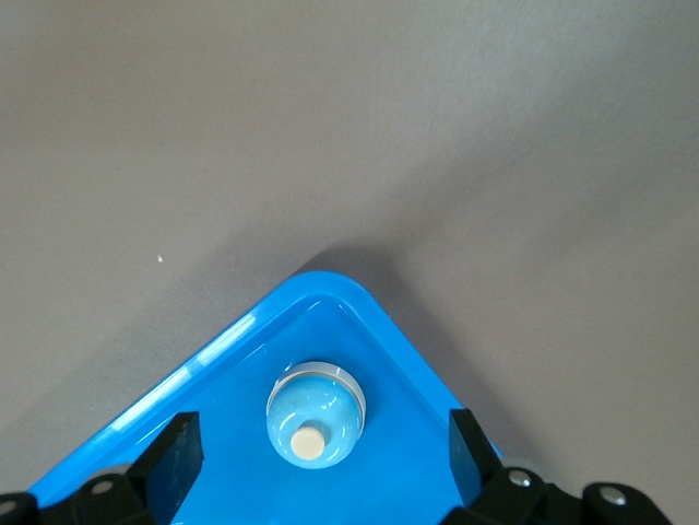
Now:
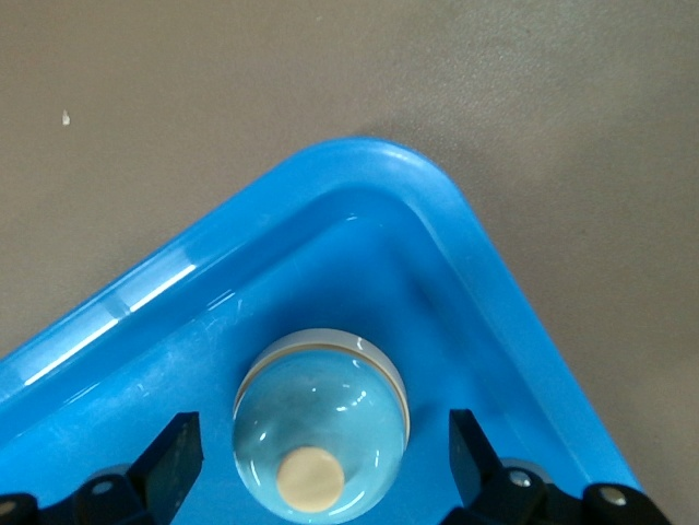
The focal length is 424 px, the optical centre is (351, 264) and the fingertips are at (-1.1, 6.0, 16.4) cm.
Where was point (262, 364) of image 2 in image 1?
[281, 384]
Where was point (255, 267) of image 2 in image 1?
[271, 332]
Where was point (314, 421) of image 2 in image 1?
[308, 413]
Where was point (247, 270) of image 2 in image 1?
[267, 335]
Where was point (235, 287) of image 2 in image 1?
[261, 343]
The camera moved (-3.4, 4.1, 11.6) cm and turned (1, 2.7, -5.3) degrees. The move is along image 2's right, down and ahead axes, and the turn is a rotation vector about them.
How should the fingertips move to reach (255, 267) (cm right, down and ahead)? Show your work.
In image 1: (271, 332)
Lens distortion: small
Without the rotation = (271, 332) rotated by (-1, -2.7, 5.3) degrees = (243, 332)
Parallax in y = 332 - 267 = 65 px
Pixels from centre = 332 - 264 = 68 px
Depth = (focal length * move down - pixels from centre * move ahead) / parallax = (424 * 4.1 - 68 * 11.6) / 65 = (1738.4 - 788.8) / 65 = 949.6 / 65 = 14.6 cm
Right of the camera = (x - centre x) * depth / focal length = (255 - 351) * 14.6 / 424 = -3.3 cm
Down from the camera = (y - centre y) * depth / focal length = (267 - 264) * 14.6 / 424 = 0.1 cm
Offset = (right, down, depth) - fingertips = (-3.3, 0.1, 14.6) - (-1.1, 6.0, 16.4) = (-2.2, -5.9, -1.8) cm
Between the fingers? no
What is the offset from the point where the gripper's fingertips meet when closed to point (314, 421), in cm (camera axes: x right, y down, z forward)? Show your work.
In image 1: (308, 413)
Lens distortion: small
Without the rotation = (308, 413) rotated by (-1, -2.7, 5.3) degrees = (273, 417)
Parallax in x = 273 - 314 = -41 px
Pixels from centre = 273 - 351 = -78 px
Depth = (focal length * move right - pixels from centre * move ahead) / parallax = (424 * (-3.4) - (-78) * 11.6) / (-41) = (-1441.6 - (-904.8)) / (-41) = -536.8 / (-41) = 13.1 cm
Right of the camera = (x - centre x) * depth / focal length = (314 - 351) * 13.1 / 424 = -1.1 cm
Down from the camera = (y - centre y) * depth / focal length = (421 - 264) * 13.1 / 424 = 4.9 cm
Offset = (right, down, depth) - fingertips = (-1.1, 4.9, 13.1) - (-1.1, 6.0, 16.4) = (0.0, -1.1, -3.3) cm
Between the fingers? maybe
